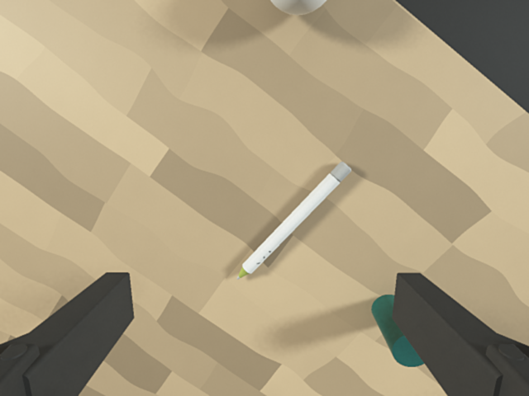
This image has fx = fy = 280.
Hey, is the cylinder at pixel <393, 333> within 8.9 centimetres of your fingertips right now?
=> nope
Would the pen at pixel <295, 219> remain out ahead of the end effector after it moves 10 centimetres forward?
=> nope
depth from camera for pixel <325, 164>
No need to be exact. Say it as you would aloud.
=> nineteen centimetres
